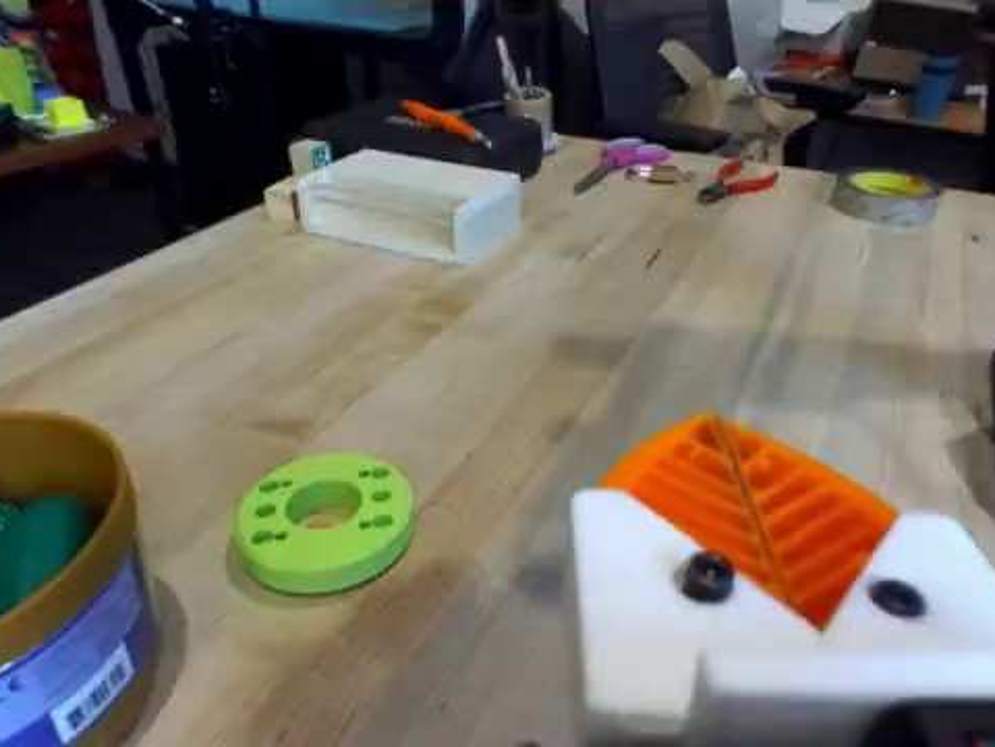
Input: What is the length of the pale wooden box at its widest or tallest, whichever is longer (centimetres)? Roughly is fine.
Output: It's about 21 cm long.
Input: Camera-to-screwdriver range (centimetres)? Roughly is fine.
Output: Somewhere near 85 cm.
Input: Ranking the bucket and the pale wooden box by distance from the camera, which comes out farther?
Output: The pale wooden box is the more distant one.
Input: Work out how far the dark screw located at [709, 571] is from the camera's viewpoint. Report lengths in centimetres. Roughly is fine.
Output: The camera is 11 cm from the dark screw located at [709, 571].
